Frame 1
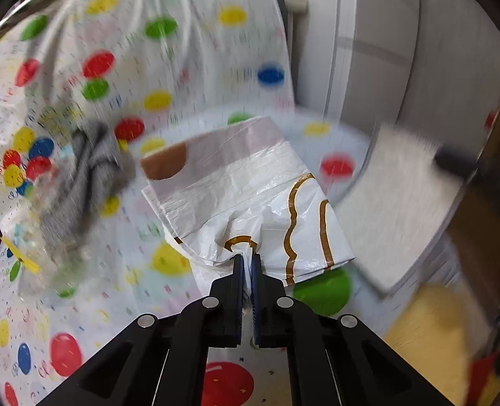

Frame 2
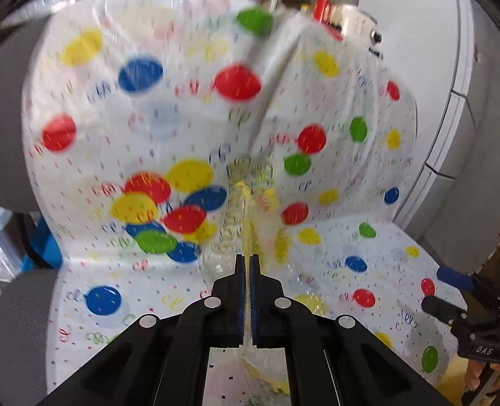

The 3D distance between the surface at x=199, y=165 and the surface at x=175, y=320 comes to 15.5 centimetres.
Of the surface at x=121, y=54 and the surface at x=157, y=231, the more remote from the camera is the surface at x=157, y=231.
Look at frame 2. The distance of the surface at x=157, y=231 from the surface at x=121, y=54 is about 20.3 centimetres.
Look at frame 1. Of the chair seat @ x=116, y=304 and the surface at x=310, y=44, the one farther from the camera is the surface at x=310, y=44.
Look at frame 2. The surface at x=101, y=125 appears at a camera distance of 14.8 centimetres.
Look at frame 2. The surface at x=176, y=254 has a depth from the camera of 25.6 centimetres.
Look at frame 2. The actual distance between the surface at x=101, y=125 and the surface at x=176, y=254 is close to 18.3 centimetres.
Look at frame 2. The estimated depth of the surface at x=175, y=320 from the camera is 6.9 centimetres.
